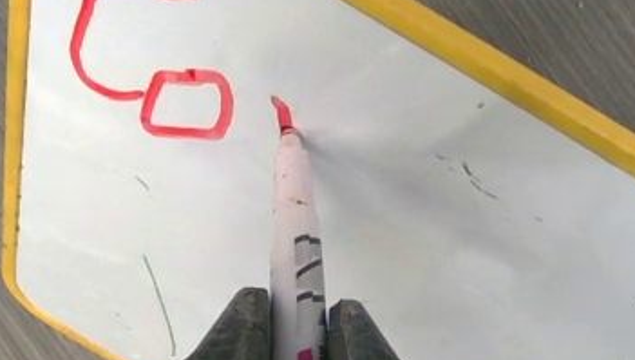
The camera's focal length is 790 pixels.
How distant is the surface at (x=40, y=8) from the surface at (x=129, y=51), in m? 0.025 meters.
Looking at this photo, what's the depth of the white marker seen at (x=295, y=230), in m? 0.150 meters.
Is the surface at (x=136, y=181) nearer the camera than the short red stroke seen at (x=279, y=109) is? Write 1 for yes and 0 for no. 0
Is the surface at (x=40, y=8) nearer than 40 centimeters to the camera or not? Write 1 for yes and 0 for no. 1
